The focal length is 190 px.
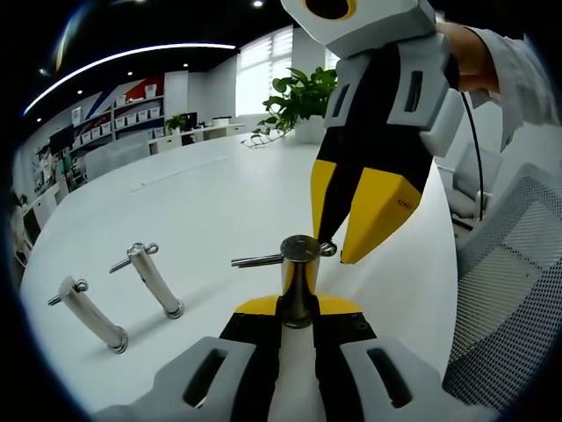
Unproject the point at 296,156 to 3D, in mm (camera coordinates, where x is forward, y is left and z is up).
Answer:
(522, -4, 165)

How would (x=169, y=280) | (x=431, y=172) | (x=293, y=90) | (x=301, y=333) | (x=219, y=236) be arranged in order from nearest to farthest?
(x=301, y=333) < (x=169, y=280) < (x=219, y=236) < (x=431, y=172) < (x=293, y=90)

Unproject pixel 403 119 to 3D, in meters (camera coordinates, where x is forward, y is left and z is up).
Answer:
(0.060, -0.045, 0.039)

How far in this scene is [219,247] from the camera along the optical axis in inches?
6.93

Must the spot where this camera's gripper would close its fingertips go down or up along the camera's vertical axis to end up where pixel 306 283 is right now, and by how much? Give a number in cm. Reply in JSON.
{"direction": "up", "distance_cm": 2.3}

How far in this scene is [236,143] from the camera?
76.0 centimetres

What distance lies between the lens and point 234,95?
342.0cm

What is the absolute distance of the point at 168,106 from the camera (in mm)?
3403

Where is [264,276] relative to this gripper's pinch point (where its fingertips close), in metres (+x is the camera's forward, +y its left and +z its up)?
(0.032, 0.029, 0.006)

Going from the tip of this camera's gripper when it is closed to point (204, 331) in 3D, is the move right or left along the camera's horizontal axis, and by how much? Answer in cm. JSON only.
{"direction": "left", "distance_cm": 6.6}

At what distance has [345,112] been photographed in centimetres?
9.1

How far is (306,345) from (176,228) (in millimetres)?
201

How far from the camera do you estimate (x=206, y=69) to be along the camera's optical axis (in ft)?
12.128

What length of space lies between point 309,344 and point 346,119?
5.38 inches

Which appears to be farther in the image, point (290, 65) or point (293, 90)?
point (290, 65)

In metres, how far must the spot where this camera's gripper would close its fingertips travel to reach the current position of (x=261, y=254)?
0.069

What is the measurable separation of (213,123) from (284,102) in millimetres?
3206

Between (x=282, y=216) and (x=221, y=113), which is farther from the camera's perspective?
(x=221, y=113)

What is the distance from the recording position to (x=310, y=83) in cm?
65.5

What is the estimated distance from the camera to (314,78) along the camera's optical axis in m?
0.635

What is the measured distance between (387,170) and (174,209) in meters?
0.283

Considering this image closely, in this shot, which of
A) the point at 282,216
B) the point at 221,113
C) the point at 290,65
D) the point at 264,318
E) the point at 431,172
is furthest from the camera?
the point at 221,113

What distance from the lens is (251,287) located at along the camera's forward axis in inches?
5.35

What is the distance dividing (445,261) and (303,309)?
0.173 meters

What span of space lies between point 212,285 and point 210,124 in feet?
12.967

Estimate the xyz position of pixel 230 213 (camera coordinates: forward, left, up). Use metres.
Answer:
(0.235, 0.085, 0.001)
